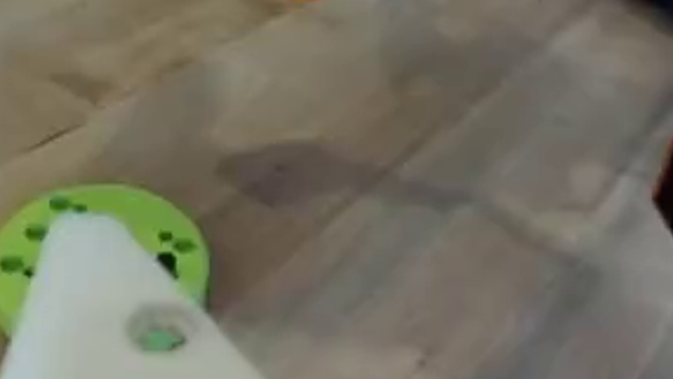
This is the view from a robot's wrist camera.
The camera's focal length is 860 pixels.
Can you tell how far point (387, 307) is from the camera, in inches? 14.7 inches
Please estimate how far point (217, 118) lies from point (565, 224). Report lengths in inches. 7.2 inches
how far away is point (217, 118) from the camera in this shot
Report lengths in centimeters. 44.8 centimeters
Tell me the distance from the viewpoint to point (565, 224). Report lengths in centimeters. 43.3 centimeters
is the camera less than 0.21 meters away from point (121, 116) no
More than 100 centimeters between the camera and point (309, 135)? no
